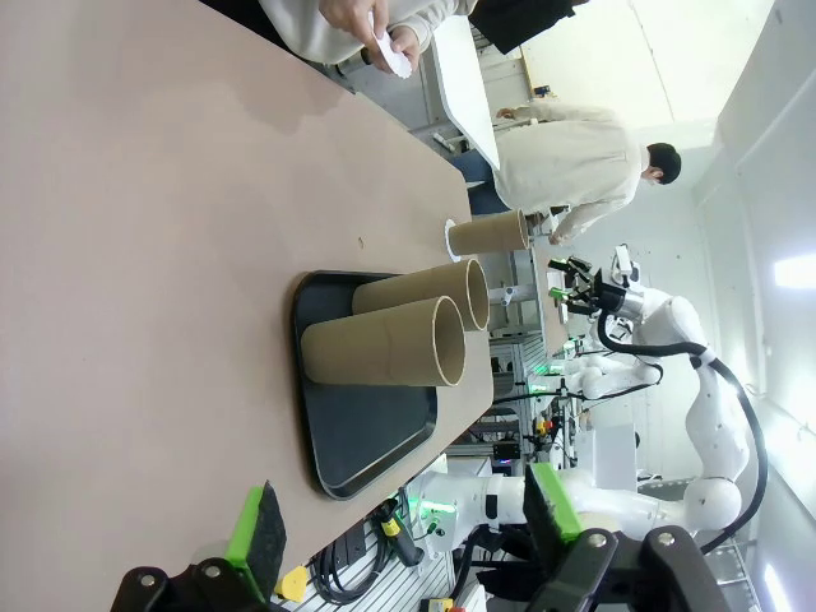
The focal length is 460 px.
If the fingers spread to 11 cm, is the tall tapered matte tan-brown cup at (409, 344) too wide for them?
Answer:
no
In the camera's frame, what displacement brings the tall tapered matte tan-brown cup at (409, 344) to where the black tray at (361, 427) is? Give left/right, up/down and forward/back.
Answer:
left by 6.1 cm, down by 11.7 cm and forward by 16.0 cm
